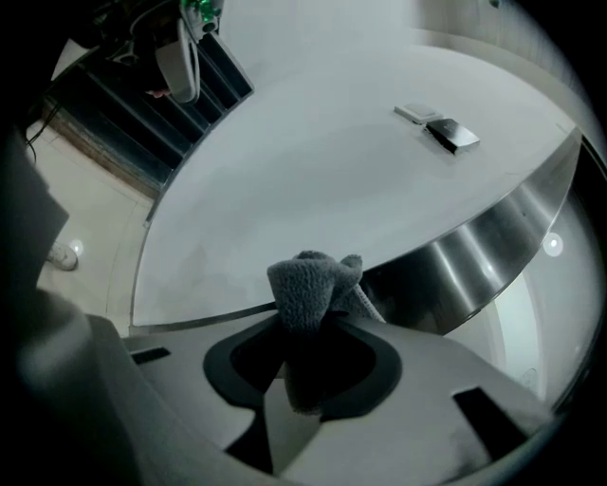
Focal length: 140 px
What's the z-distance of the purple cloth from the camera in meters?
I don't see the purple cloth anywhere in the frame.
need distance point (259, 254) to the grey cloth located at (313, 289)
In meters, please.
About 0.151 metres apart.
